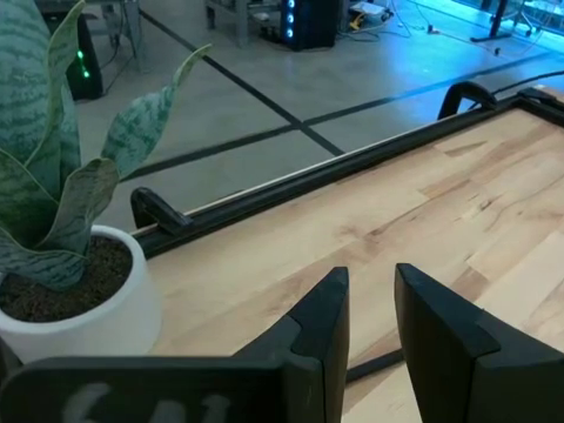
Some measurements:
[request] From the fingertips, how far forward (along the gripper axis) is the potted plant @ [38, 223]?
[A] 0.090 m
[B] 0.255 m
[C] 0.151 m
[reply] [A] 0.090 m
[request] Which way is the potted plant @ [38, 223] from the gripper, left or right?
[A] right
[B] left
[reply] [B] left
